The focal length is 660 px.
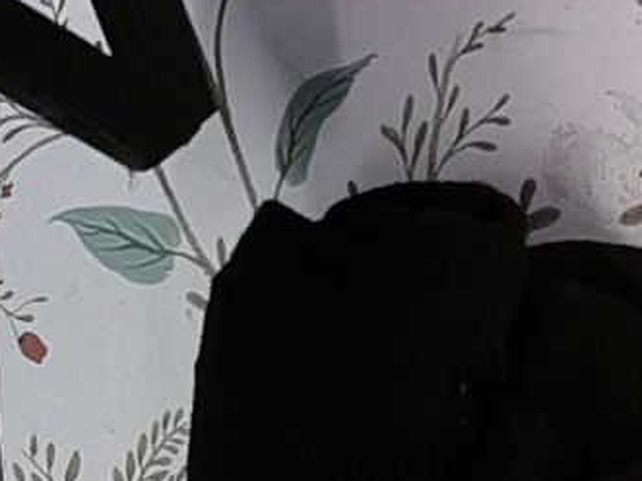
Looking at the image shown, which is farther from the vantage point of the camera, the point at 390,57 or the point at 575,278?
the point at 390,57

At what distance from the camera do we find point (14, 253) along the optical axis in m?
0.139

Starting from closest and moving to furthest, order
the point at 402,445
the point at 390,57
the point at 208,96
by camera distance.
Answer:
1. the point at 402,445
2. the point at 208,96
3. the point at 390,57

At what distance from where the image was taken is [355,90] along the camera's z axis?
12.1cm

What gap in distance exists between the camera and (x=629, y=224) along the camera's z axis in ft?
0.334

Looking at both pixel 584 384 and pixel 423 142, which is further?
pixel 423 142

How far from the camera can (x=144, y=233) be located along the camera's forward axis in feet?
0.422

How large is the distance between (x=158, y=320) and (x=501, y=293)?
2.74 inches

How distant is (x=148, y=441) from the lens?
0.120 metres

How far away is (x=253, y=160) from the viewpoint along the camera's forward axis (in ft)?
0.408

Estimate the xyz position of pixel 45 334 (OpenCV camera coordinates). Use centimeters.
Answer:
(-5.9, 2.1, 13.2)

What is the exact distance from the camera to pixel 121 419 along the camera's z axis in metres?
0.123

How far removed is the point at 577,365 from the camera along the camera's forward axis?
84mm

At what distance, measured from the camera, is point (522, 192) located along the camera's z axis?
0.108 metres

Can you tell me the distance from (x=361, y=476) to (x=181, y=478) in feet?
0.192

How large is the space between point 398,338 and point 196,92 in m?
0.047

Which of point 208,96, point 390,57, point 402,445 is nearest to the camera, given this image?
point 402,445

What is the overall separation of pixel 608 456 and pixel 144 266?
91 millimetres

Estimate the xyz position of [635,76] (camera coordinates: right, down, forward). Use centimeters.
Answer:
(5.6, -2.8, 10.5)

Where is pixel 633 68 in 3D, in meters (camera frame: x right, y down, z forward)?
(0.056, -0.030, 0.106)

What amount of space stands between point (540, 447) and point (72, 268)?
9.9cm

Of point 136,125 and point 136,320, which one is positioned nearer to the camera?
point 136,125

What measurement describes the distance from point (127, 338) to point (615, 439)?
90mm
